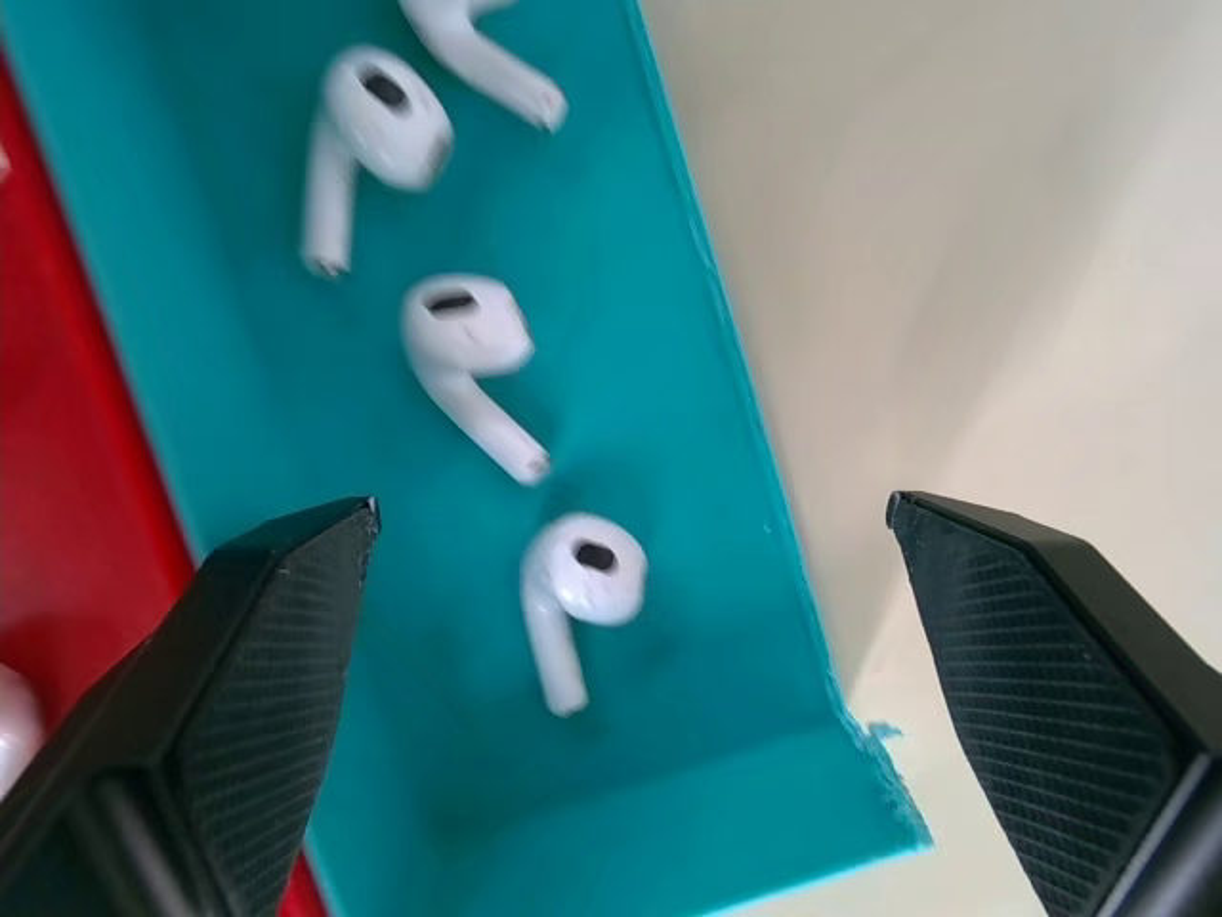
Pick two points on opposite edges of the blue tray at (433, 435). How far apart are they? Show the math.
Actual size: about 9.6 cm
Endpoints: (183, 523), (733, 331)
Size in pixels = sqrt((733 - 183)^2 + (523 - 331)^2) = 583 px
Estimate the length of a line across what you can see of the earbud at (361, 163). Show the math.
Actual size: about 2.2 cm
Endpoints: (309, 152), (434, 180)
Size in pixels = sqrt((434 - 309)^2 + (180 - 152)^2) = 128 px
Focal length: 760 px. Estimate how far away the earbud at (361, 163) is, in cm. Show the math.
Distance = focal length * actual size / size in pixels = 760 * 2.2 / 128 = 13.1 cm
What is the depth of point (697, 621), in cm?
14.6
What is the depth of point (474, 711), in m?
0.146
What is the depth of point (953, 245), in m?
0.140
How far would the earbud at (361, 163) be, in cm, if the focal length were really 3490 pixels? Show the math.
Distance = focal length * actual size / size in pixels = 3490 * 2.2 / 128 = 60.0 cm
